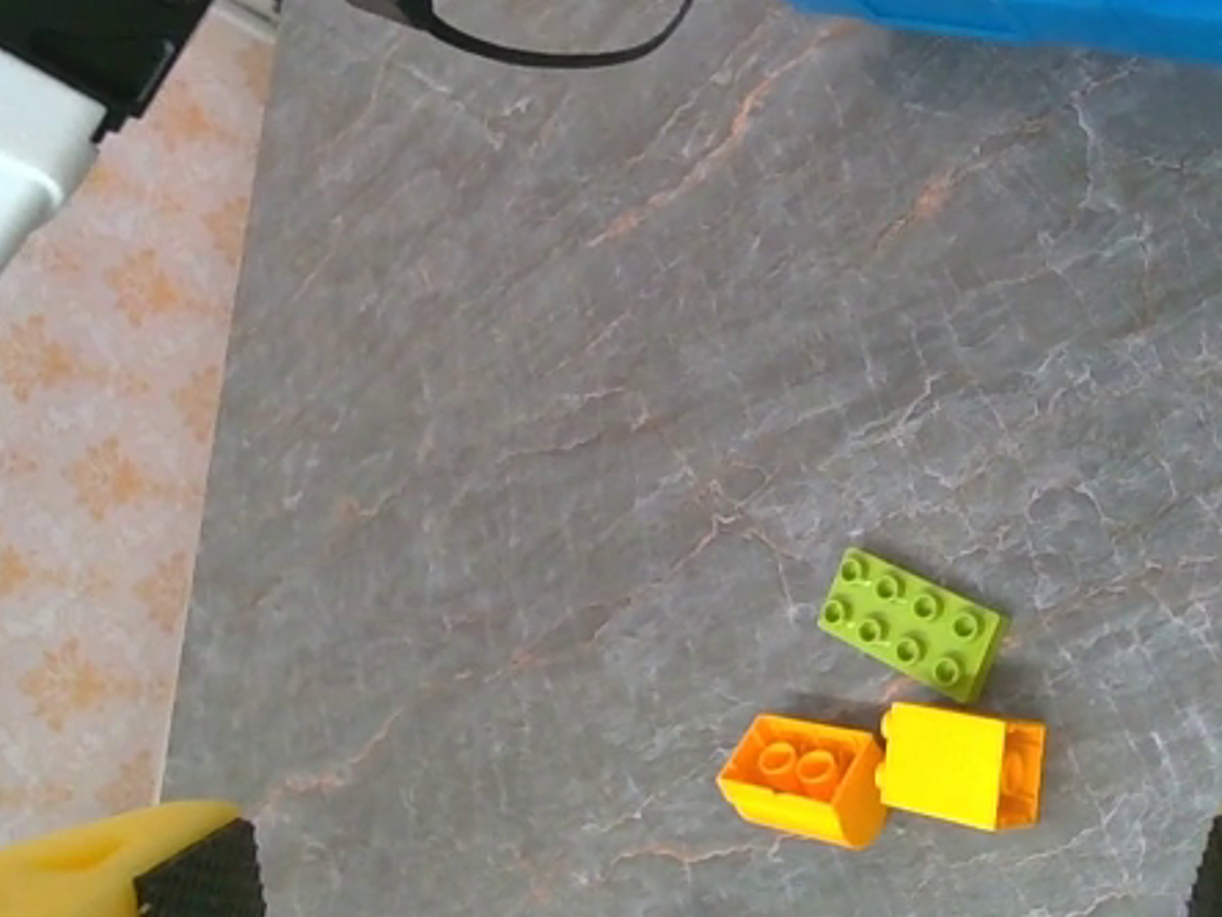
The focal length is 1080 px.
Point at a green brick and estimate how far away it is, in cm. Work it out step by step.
Location: (912, 623)
Endpoints: (891, 667), (931, 582)
Apparent span = √((931 − 891)² + (667 − 582)²) = 94 px
Physical span ≈ 3.2 cm
Distance from the camera = focal length × physical span / apparent span = 1080 × 3.2 / 94 = 36.8 cm
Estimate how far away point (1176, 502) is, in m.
0.329
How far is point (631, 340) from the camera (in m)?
0.493
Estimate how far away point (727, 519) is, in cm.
43.6
